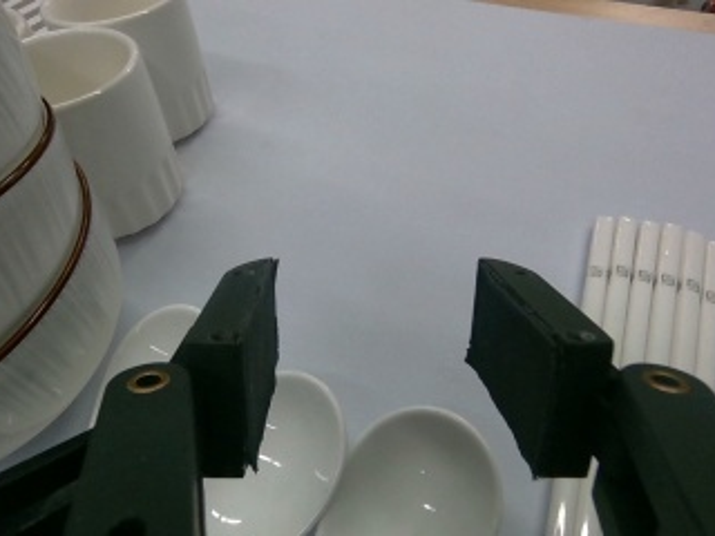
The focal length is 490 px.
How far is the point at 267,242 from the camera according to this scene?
0.21 meters

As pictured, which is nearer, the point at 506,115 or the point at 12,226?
the point at 12,226

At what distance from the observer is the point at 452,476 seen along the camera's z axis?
5.30 inches

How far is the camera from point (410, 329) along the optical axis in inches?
7.16

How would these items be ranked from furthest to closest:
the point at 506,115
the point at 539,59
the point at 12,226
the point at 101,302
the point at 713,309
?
the point at 539,59
the point at 506,115
the point at 713,309
the point at 101,302
the point at 12,226

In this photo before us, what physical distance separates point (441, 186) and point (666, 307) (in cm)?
10.2

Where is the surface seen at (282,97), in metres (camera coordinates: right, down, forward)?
(-0.044, -0.099, 0.279)

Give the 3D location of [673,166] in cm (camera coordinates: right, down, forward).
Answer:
(14.8, -4.8, 23.3)

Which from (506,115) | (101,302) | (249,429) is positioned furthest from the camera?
(506,115)

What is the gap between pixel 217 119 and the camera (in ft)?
0.88

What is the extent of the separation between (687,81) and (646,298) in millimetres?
166

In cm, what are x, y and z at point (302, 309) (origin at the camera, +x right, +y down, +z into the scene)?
(-2.2, 1.6, 18.9)

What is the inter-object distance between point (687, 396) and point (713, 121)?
25.0cm

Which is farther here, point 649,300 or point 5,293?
point 649,300

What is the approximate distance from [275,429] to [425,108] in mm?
194

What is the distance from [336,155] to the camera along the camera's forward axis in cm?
24.5

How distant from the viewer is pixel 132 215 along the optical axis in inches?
7.96

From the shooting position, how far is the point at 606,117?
0.844 ft

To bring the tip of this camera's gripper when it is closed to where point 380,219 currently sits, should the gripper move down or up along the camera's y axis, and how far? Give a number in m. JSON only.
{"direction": "up", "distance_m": 0.028}

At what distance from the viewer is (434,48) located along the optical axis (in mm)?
307

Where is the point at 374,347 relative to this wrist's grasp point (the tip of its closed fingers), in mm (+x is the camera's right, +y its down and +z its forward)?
(2, 22, 65)

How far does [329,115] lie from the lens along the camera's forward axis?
26.7cm

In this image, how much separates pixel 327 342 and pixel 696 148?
20.3cm

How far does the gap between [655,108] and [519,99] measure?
69mm

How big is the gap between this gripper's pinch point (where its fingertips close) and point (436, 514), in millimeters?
66

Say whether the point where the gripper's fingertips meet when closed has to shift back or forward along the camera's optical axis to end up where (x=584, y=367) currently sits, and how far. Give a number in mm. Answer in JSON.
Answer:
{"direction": "back", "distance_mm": 43}

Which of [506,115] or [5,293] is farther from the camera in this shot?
[506,115]
